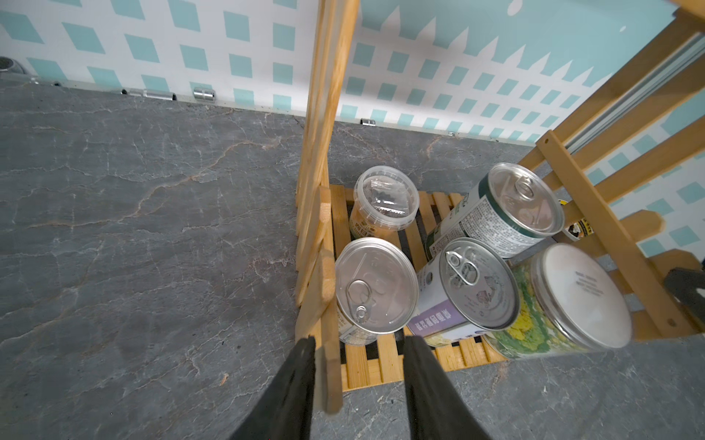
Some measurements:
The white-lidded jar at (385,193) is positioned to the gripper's right.
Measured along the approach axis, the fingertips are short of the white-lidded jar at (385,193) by 17.5 cm.
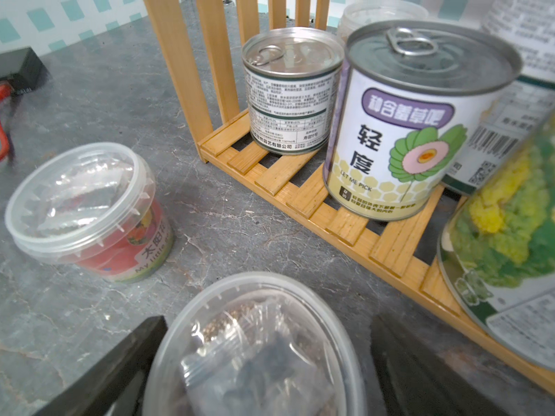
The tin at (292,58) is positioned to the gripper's right.
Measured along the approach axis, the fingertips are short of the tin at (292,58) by 13.5 cm.
